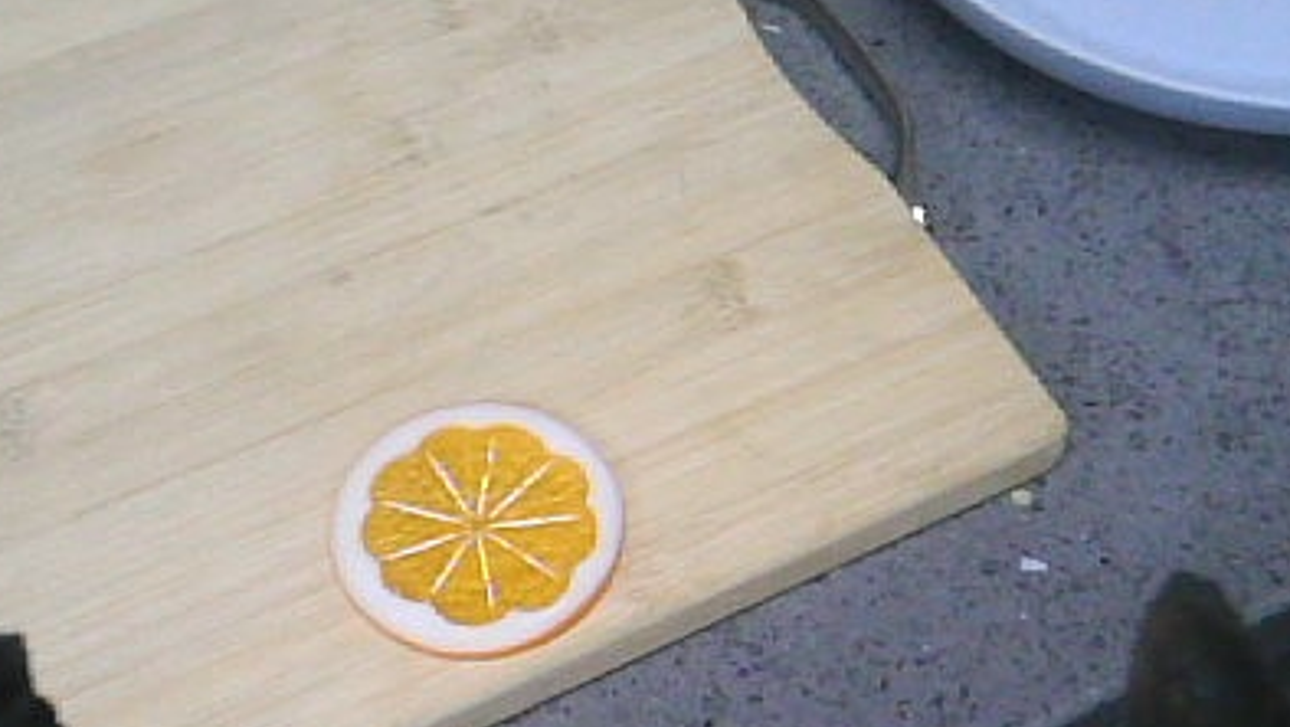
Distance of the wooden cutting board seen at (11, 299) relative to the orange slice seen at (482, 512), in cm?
12.4

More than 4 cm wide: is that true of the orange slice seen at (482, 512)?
Yep.

